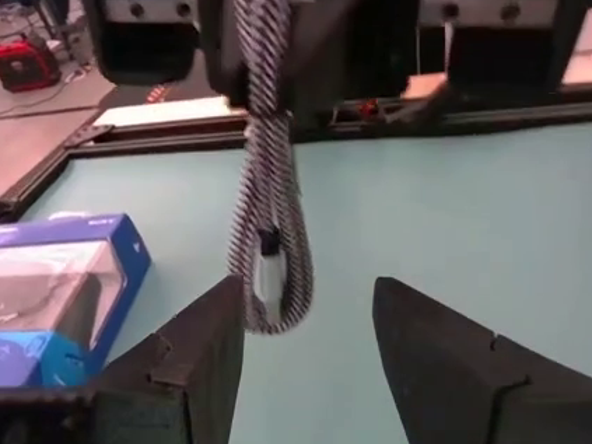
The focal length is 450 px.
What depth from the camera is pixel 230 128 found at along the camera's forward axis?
2.177ft

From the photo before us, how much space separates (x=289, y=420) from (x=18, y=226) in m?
0.338

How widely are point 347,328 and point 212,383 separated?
320mm

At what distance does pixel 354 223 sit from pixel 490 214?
0.419 ft

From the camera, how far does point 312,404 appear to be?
0.334 metres

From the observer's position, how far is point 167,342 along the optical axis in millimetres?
69

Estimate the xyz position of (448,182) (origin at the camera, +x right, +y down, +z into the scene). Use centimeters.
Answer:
(16.0, -4.1, 48.6)

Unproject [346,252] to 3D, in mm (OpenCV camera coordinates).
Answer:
(47, 29, 439)

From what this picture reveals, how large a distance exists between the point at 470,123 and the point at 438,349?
515mm

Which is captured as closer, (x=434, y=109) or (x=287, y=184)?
(x=287, y=184)

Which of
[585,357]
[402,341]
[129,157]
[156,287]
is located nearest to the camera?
[402,341]

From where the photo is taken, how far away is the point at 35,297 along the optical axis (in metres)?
0.371

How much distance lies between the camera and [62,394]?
0.034 metres

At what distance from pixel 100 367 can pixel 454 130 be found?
0.459 metres

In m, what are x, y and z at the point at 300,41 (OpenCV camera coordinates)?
(0.001, -0.051, 0.127)

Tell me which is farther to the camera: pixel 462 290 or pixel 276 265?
pixel 462 290

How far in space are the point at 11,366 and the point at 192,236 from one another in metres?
0.229

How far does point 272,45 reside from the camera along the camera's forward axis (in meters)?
0.125

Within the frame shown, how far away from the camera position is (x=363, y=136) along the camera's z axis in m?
0.583

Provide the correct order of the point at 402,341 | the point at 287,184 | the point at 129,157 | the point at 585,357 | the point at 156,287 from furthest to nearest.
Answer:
1. the point at 129,157
2. the point at 156,287
3. the point at 585,357
4. the point at 287,184
5. the point at 402,341

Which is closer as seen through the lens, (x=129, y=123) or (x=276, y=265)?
(x=276, y=265)

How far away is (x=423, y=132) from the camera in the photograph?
56.1cm

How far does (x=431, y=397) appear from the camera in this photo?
78 millimetres
